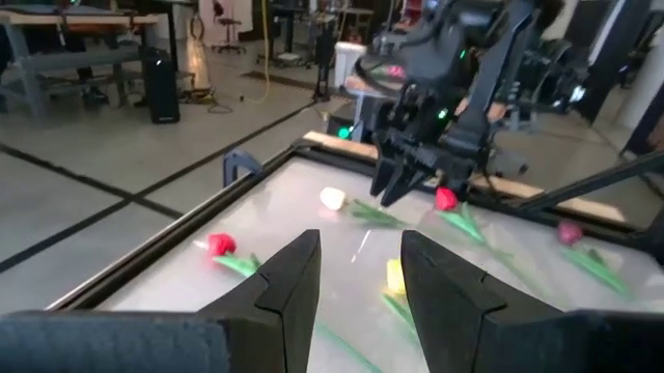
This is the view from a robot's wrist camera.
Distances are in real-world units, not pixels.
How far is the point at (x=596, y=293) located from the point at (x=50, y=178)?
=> Around 2.79 m, point to point.
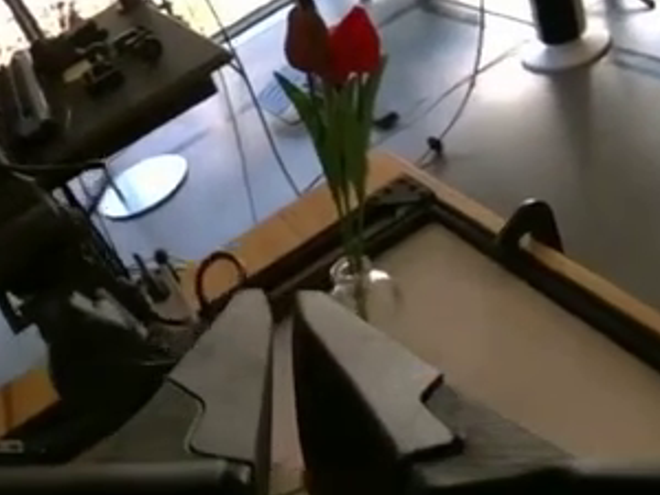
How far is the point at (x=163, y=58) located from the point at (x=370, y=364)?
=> Around 1.11 m, point to point.
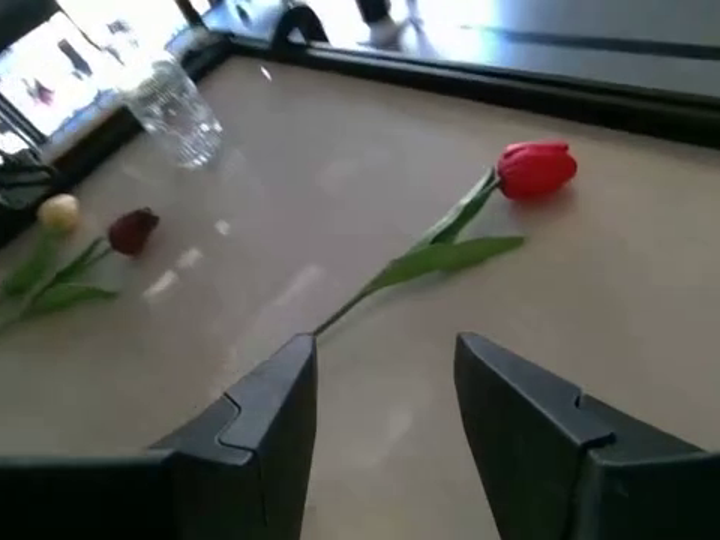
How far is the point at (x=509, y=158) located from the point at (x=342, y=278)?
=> Around 0.13 m, point to point.
